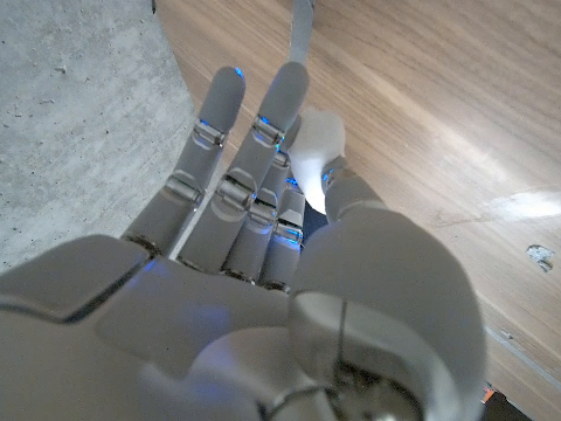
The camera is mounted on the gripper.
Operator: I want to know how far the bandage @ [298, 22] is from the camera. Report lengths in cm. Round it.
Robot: about 21 cm
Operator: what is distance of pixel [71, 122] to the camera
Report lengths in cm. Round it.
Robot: about 35 cm
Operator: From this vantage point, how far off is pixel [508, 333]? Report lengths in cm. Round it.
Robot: about 38 cm
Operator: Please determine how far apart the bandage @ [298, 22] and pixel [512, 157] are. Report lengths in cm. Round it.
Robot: about 18 cm
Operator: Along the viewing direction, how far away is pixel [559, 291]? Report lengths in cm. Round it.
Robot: about 24 cm
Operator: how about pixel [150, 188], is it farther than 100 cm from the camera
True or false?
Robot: false
